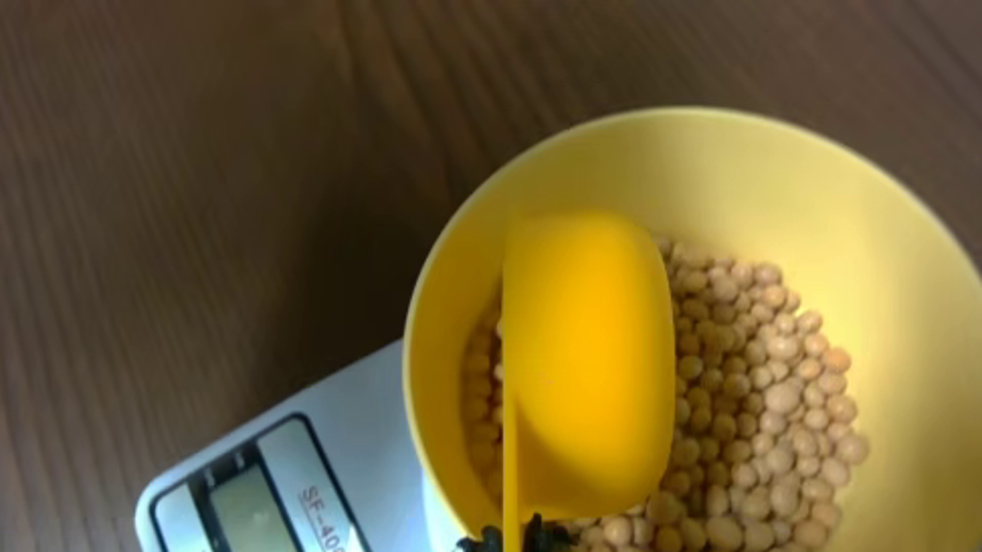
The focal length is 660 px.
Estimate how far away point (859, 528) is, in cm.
15.0
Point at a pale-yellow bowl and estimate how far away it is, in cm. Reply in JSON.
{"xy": [728, 178], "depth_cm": 16.1}
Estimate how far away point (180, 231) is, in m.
0.246
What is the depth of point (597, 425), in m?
0.114
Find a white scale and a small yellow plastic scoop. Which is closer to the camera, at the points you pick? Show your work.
White scale: at (300, 534), depth ~ 18.6 cm
Small yellow plastic scoop: at (588, 332), depth ~ 11.6 cm
Depths: 11.6 < 18.6
Closer to the camera: small yellow plastic scoop
